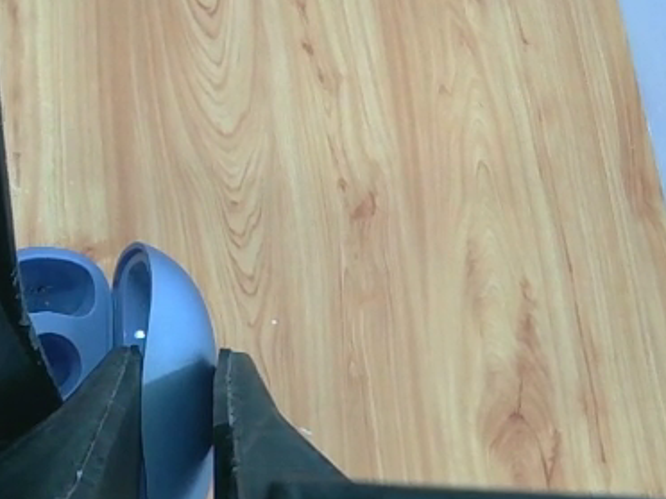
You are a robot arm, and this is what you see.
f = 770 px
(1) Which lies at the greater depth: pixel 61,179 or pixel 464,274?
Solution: pixel 464,274
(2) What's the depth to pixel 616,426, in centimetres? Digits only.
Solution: 52.6
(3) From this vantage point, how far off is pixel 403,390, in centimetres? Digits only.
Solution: 47.0
